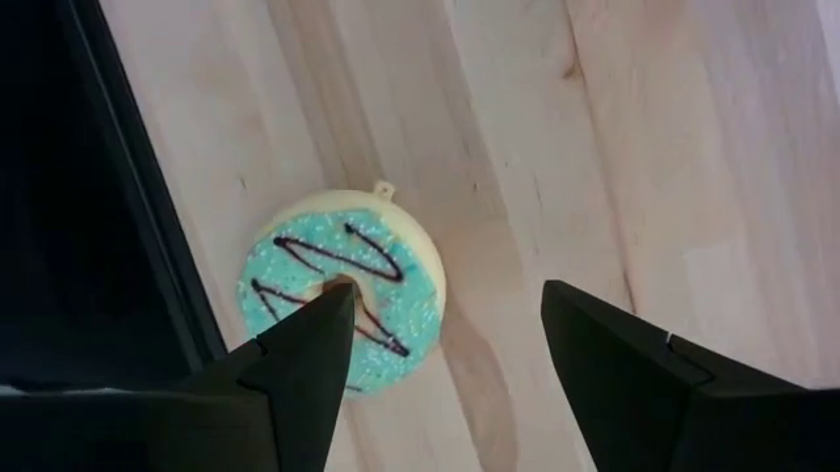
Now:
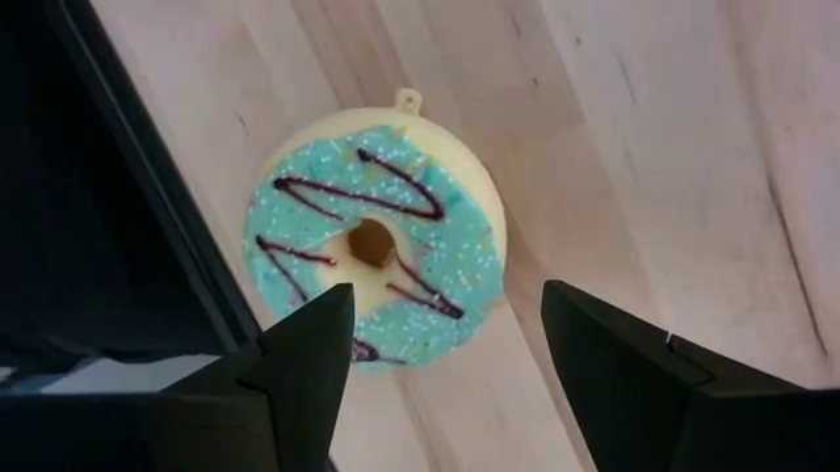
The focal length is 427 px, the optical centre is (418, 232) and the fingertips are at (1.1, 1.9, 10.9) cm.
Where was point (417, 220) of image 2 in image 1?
[383, 280]
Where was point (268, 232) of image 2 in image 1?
[263, 278]
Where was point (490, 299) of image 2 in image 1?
[429, 344]
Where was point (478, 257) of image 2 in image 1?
[424, 312]
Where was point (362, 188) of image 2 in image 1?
[344, 252]
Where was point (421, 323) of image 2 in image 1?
[377, 358]
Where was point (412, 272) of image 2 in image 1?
[374, 318]
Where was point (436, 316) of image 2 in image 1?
[389, 353]
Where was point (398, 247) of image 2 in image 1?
[365, 298]
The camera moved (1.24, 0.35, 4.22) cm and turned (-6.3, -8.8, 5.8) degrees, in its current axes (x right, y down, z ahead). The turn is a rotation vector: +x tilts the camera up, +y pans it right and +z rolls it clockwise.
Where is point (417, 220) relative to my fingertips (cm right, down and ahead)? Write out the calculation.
In image 1: (383, 280)
Lens distortion: small
Without the rotation = (383, 280) rotated by (6.3, 8.8, -5.8) degrees = (451, 233)
Parallax in x = 451 - 417 = 34 px
Pixels from centre = 451 - 418 = 33 px
Depth = (focal length * move right - pixels from centre * move ahead) / parallax = (427 * 1.24 - 33 * 4.22) / 34 = (529.48 - 139.26) / 34 = 390.22 / 34 = 11.5 cm
Right of the camera = (x - centre x) * depth / focal length = (417 - 418) * 11.5 / 427 = 0.0 cm
Down from the camera = (y - centre y) * depth / focal length = (220 - 232) * 11.5 / 427 = -0.3 cm
From the fingertips = (right, down, depth) - fingertips = (0.0, -0.3, 11.5) - (1.1, 1.9, 10.9) = (-1.1, -2.2, 0.6) cm
Would closing now pinch that exact spot? no
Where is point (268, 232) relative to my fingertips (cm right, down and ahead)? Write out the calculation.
In image 1: (263, 278)
Lens distortion: small
Without the rotation = (263, 278) rotated by (6.3, 8.8, -5.8) degrees = (337, 241)
Parallax in x = 337 - 268 = 69 px
Pixels from centre = 337 - 418 = -81 px
Depth = (focal length * move right - pixels from centre * move ahead) / parallax = (427 * 1.24 - (-81) * 4.22) / 69 = (529.48 - (-341.82)) / 69 = 871.3 / 69 = 12.6 cm
Right of the camera = (x - centre x) * depth / focal length = (268 - 418) * 12.6 / 427 = -4.4 cm
Down from the camera = (y - centre y) * depth / focal length = (232 - 232) * 12.6 / 427 = 0.0 cm
From the fingertips = (right, down, depth) - fingertips = (-4.4, 0.0, 12.6) - (1.1, 1.9, 10.9) = (-5.5, -1.9, 1.7) cm
Would closing now pinch that exact spot? no
